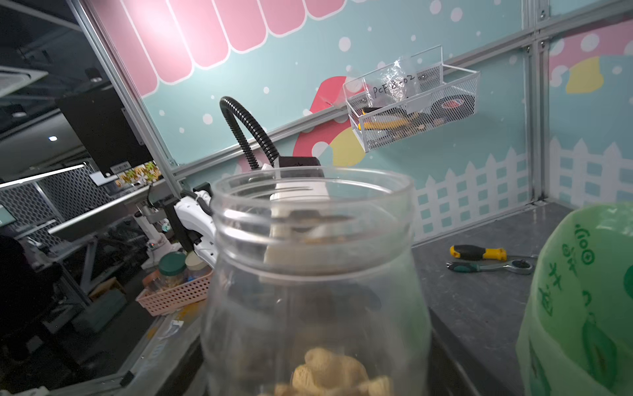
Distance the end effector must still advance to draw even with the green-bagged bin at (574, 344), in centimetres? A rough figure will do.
5 centimetres
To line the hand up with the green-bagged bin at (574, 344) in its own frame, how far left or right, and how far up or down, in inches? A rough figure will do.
8 inches to the right; 4 inches down
